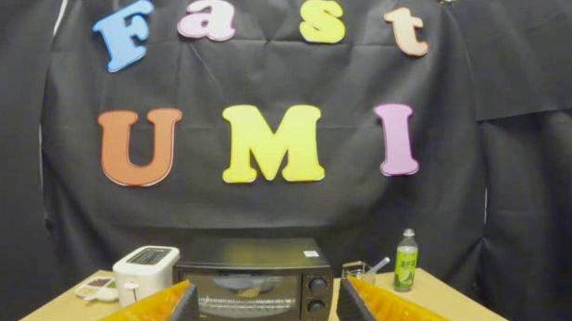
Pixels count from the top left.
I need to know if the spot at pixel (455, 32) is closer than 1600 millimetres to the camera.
yes
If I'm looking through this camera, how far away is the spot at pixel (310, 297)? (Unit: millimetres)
approximately 551 millimetres
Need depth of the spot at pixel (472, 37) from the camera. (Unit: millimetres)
approximately 1081 millimetres
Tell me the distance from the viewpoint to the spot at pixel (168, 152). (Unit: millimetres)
approximately 977 millimetres
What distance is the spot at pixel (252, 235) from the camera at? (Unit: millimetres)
approximately 956 millimetres
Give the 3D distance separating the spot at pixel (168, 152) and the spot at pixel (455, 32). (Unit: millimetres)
approximately 1386 millimetres
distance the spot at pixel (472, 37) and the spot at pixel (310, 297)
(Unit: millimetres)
approximately 1364 millimetres
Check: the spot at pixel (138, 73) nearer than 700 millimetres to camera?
no
